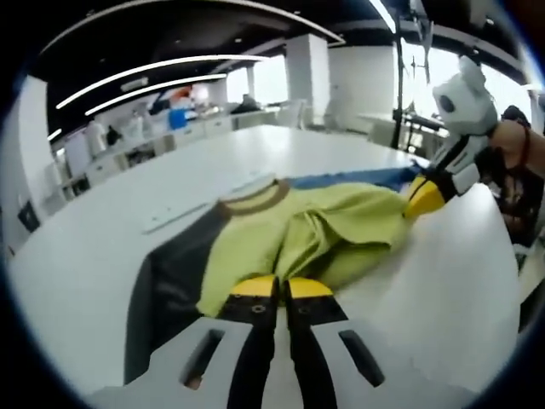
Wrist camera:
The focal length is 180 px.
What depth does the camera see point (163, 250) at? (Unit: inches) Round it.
Approx. 8 in.
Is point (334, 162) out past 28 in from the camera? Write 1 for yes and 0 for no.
0
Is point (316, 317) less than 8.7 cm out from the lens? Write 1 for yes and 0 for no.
1
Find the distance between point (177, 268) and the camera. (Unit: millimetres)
Approx. 176 mm.
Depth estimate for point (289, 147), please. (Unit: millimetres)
Approx. 566 mm.
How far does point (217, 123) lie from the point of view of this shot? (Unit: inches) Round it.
Approx. 80 in.
